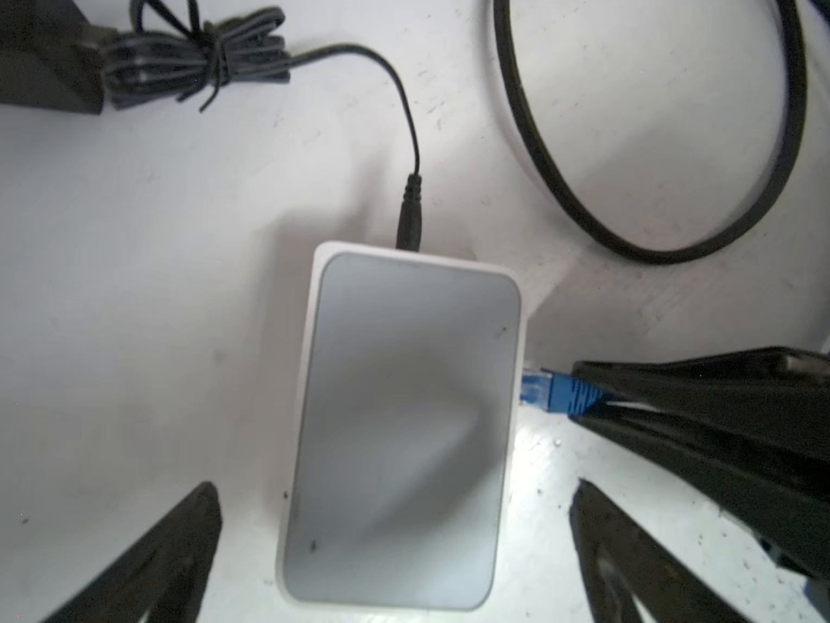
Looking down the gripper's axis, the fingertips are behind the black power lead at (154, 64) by 0.05 m.
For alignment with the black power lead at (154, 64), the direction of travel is left.
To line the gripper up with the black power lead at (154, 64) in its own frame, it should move 0.06 m left and 0.09 m up.
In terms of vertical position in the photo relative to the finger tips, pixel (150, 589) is further down.
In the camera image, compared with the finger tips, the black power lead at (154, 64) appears higher.
